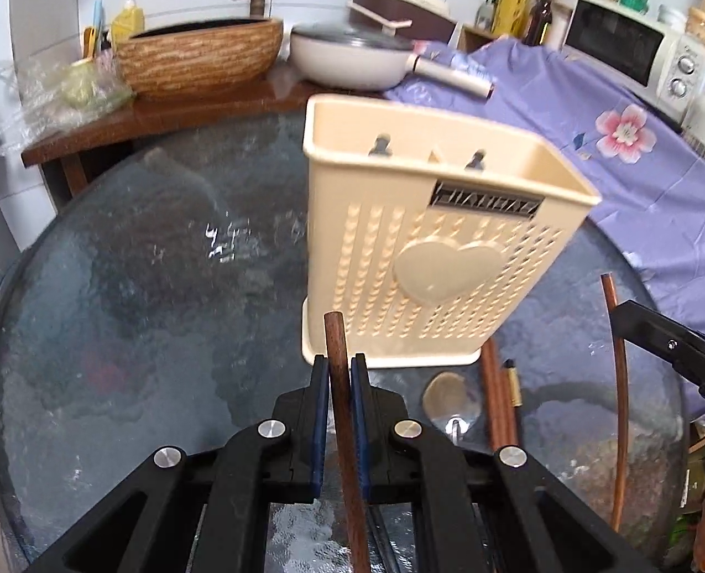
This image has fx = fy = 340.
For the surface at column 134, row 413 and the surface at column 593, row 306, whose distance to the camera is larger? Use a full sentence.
Between the surface at column 134, row 413 and the surface at column 593, row 306, the object deeper in the scene is the surface at column 593, row 306.
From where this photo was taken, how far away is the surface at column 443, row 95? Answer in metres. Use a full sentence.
The surface at column 443, row 95 lies at roughly 0.65 metres from the camera.
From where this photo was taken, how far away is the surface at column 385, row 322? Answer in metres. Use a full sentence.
The picture puts the surface at column 385, row 322 at a depth of 0.20 metres.
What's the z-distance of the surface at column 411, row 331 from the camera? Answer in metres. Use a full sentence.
The z-distance from the camera to the surface at column 411, row 331 is 0.21 metres.
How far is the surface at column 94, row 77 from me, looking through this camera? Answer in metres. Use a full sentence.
Relative to the camera, the surface at column 94, row 77 sits at a depth of 0.44 metres.
